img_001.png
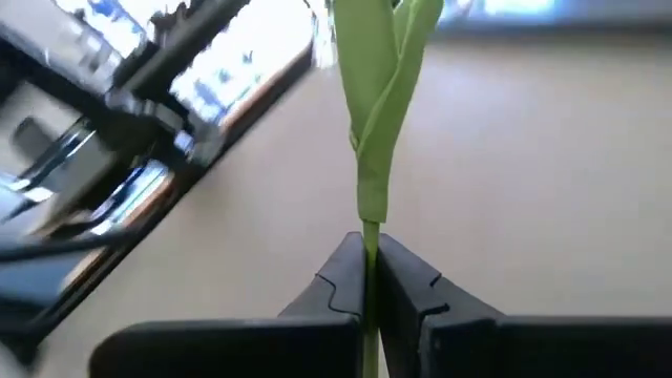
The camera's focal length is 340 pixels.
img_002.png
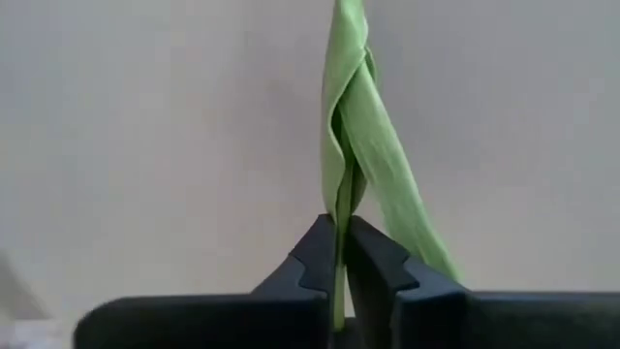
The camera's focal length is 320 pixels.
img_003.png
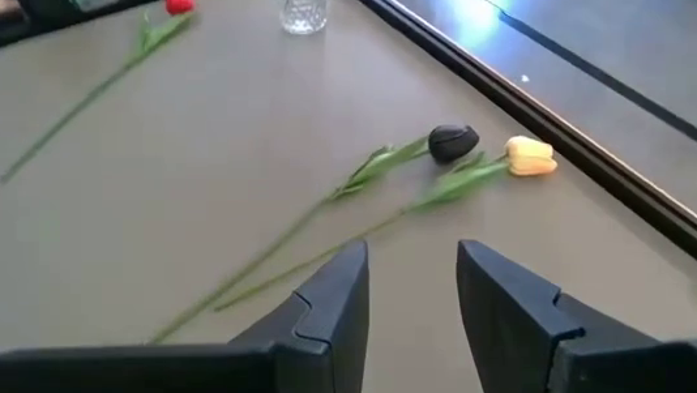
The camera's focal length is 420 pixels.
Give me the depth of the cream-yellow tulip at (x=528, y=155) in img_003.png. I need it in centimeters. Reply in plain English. The distance from the camera to the cream-yellow tulip at (x=528, y=155) in img_003.png is 37.2 cm.
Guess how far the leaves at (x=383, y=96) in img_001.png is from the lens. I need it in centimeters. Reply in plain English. The depth of the leaves at (x=383, y=96) in img_001.png is 8.8 cm.
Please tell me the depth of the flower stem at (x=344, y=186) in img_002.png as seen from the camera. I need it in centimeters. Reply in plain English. The camera sees the flower stem at (x=344, y=186) in img_002.png at a depth of 10.4 cm.
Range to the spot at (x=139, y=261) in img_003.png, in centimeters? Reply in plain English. Looking through the camera, the spot at (x=139, y=261) in img_003.png is about 36.4 cm away.
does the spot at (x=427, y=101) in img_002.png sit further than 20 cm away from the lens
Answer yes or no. No.
